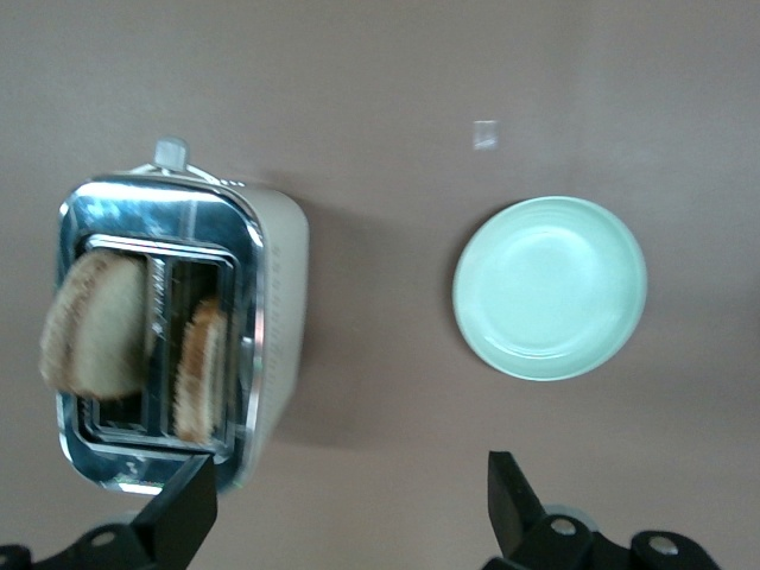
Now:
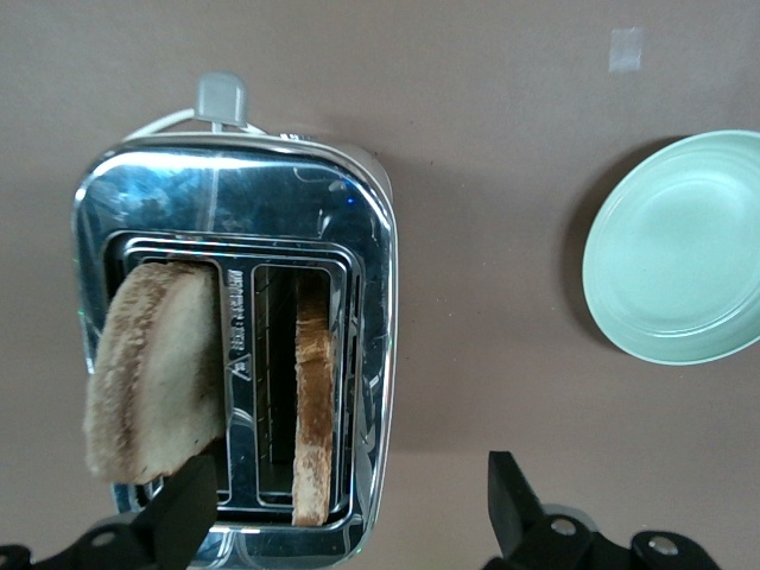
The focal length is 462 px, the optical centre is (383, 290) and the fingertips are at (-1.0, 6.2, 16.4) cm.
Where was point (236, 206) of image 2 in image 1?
[161, 218]
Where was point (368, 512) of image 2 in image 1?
[245, 450]
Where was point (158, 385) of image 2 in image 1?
[95, 328]
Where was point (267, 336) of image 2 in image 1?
[185, 315]
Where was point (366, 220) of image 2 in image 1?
[244, 233]
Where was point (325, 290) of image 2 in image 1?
[217, 279]
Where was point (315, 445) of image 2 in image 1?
[194, 377]
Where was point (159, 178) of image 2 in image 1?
[115, 199]
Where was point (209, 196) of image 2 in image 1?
[145, 211]
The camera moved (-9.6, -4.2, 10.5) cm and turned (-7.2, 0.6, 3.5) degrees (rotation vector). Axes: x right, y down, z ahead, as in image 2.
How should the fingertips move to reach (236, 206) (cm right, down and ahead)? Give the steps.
Match in image 1: (161, 218)
Lens distortion: small
With the camera's turn undone = (161, 218) rotated by (7.2, -0.6, -3.5) degrees = (143, 171)
Shift in x = 143 - 236 = -93 px
Pixels from centre = 143 - 383 = -240 px
Depth = (focal length × move right - pixels from centre × move ahead) / shift = (462 × (-9.6) - (-240) × 10.5) / (-93) = (-4435.2 - (-2520)) / (-93) = -1915.2 / (-93) = 20.6 cm
Right of the camera = (x - centre x) × depth / focal length = (236 - 383) × 20.6 / 462 = -6.6 cm
Down from the camera = (y - centre y) × depth / focal length = (206 - 290) × 20.6 / 462 = -3.7 cm
Offset = (right, down, depth) - fingertips = (-6.6, -3.7, 20.6) - (-1.0, 6.2, 16.4) = (-5.6, -9.9, 4.2) cm
Between the fingers? no
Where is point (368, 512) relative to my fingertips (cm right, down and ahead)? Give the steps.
Match in image 1: (245, 450)
Lens distortion: small
With the camera's turn undone = (245, 450) rotated by (7.2, -0.6, -3.5) degrees = (253, 396)
Shift in y = 396 - 512 = -116 px
Pixels from centre = 396 - 290 = 106 px
Depth = (focal length × move down - pixels from centre × move ahead) / shift = (462 × (-4.2) - 106 × 10.5) / (-116) = (-1940.4 - 1113) / (-116) = -3053.4 / (-116) = 26.3 cm
Right of the camera ≈ -0.9 cm
Down from the camera ≈ 12.8 cm
Offset = (right, down, depth) - fingertips = (-0.9, 12.8, 26.3) - (-1.0, 6.2, 16.4) = (0.1, 6.6, 9.9) cm
Between the fingers? no
